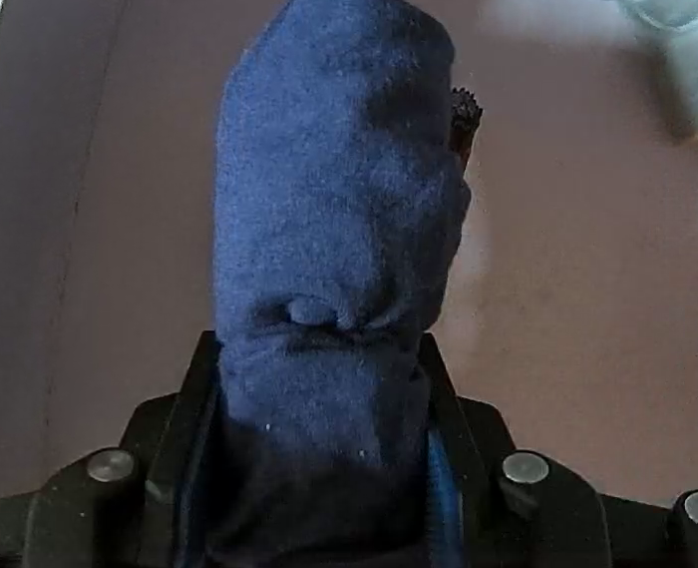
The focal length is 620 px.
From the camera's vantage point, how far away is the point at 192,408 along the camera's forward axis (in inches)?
3.30

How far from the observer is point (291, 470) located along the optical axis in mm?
81

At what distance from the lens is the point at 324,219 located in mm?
78

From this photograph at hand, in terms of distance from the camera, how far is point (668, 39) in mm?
132

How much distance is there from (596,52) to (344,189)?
0.296ft

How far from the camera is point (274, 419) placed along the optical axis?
0.08m

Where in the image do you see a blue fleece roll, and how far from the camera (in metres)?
(339,191), 0.077 metres

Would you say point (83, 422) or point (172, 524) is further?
point (83, 422)

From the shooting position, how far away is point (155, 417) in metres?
0.09

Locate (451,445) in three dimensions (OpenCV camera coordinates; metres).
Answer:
(0.014, 0.022, 0.082)

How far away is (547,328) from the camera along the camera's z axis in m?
0.14

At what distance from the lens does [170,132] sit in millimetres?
125

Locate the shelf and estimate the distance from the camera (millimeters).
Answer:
(140, 91), 123 millimeters

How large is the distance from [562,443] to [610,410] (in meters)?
0.01

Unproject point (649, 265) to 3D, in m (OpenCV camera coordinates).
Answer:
(0.074, -0.002, 0.138)

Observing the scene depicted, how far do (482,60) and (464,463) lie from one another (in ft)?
0.29

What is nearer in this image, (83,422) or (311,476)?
(311,476)
